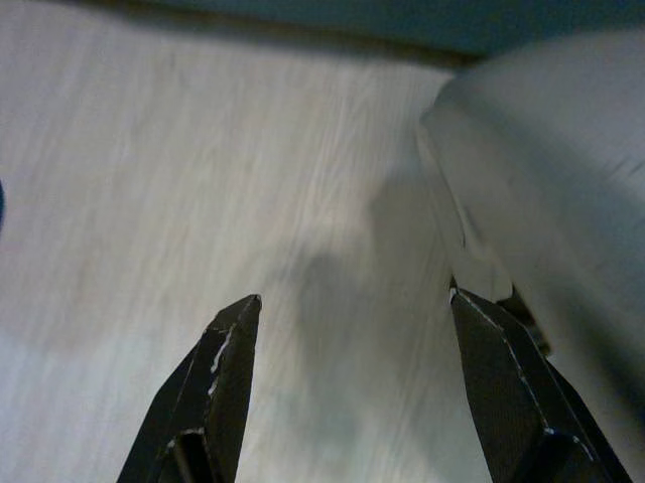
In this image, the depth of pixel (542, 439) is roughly 2.6 in.
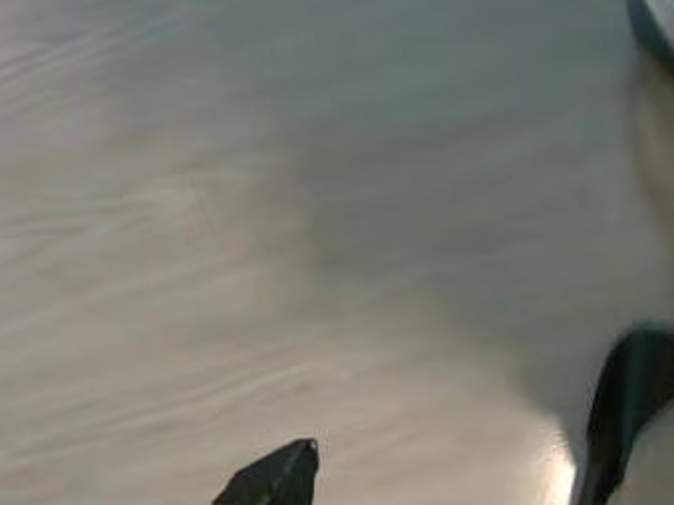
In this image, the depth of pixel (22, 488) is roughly 25.6 in.
